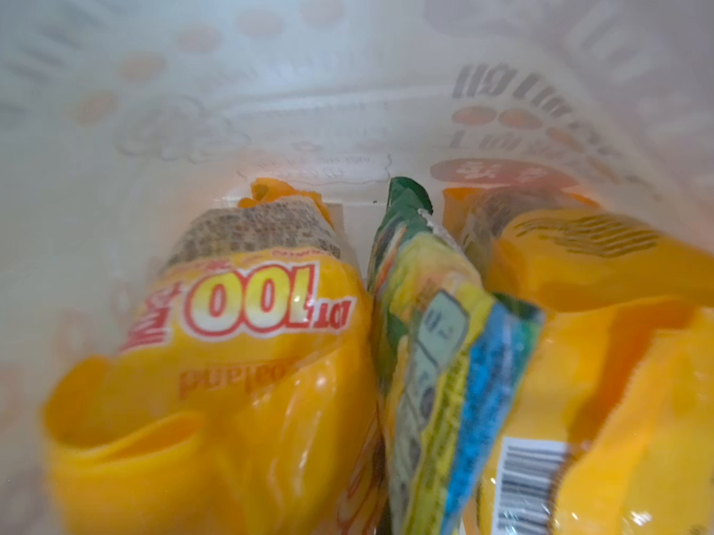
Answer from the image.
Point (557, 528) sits 3.1 inches from the camera.
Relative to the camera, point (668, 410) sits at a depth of 2.9 inches.
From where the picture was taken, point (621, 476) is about 3.1 inches away.
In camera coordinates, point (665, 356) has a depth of 2.8 inches.
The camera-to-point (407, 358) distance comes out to 3.0 inches.
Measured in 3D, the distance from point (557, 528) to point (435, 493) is 1.9 inches.
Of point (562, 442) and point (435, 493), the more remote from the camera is point (562, 442).
